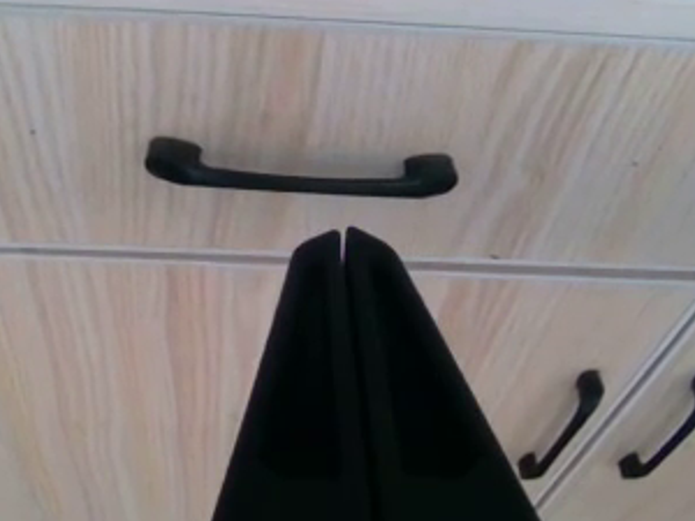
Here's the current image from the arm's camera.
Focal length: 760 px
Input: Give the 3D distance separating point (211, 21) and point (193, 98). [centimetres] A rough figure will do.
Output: 3 cm.
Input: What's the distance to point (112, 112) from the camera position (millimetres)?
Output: 262 mm.
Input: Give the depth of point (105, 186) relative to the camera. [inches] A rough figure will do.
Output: 11 in.
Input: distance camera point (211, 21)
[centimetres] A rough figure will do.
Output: 24 cm.
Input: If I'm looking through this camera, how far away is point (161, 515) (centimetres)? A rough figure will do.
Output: 54 cm.
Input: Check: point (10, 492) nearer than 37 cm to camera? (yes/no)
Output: No.
